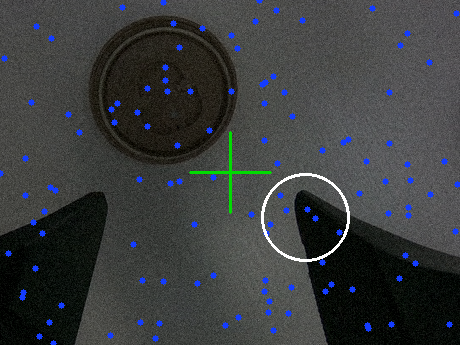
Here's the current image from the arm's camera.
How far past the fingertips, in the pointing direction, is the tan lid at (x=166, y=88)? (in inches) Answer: Roughly 5.1in.
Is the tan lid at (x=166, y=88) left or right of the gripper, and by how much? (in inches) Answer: Left: 1.0in.
